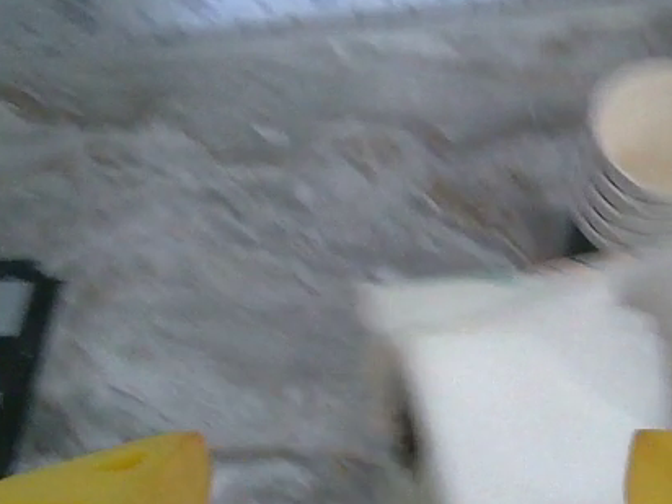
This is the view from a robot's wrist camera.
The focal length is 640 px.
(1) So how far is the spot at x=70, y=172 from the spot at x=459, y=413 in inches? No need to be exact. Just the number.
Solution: 20
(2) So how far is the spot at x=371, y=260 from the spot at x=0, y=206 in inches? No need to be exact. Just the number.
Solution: 13
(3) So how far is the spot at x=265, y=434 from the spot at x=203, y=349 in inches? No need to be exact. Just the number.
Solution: 3
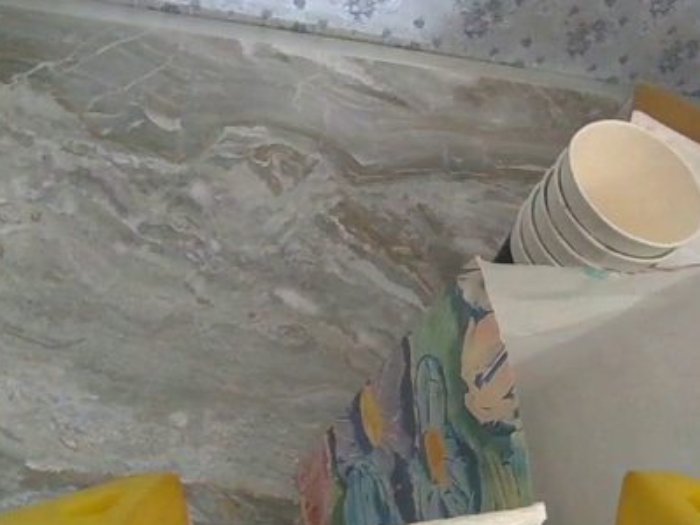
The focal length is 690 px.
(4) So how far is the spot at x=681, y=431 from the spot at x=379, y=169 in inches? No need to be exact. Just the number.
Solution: 14
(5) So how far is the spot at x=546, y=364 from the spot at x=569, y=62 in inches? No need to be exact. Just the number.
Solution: 19
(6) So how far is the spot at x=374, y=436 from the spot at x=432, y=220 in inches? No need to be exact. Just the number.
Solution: 11
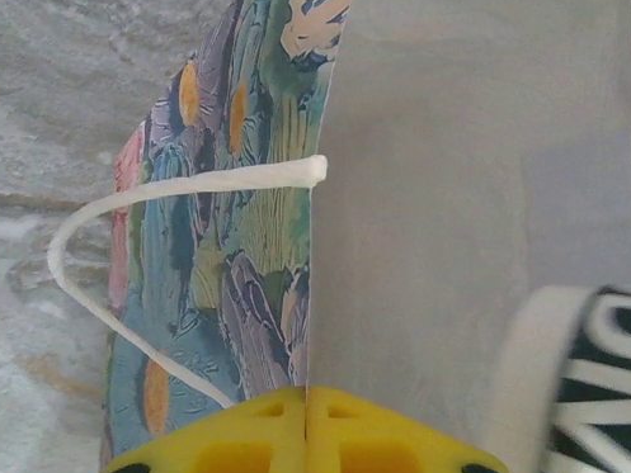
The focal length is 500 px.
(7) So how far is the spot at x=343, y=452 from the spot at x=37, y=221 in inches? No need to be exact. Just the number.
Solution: 14
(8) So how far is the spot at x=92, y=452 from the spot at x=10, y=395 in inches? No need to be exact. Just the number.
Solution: 3
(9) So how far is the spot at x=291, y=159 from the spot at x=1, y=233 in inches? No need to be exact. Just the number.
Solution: 14
